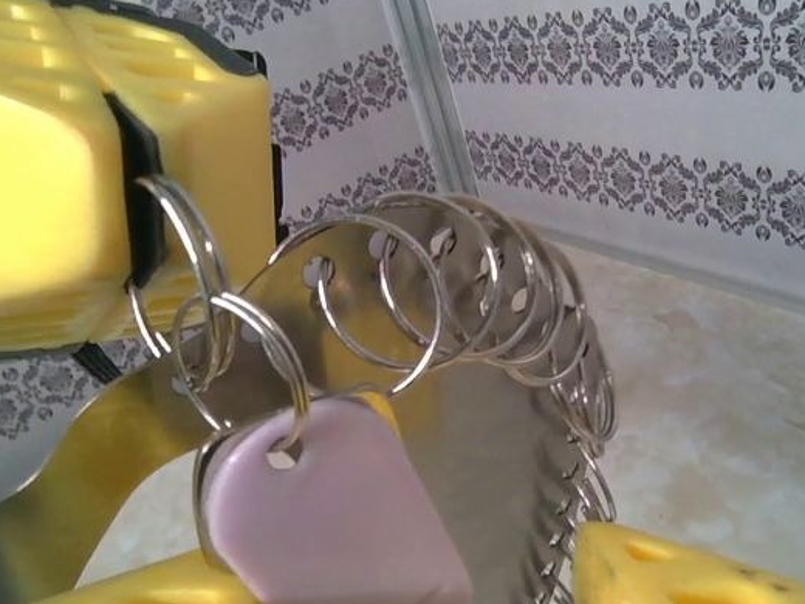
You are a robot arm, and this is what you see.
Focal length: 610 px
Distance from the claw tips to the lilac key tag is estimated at 3.0 centimetres.
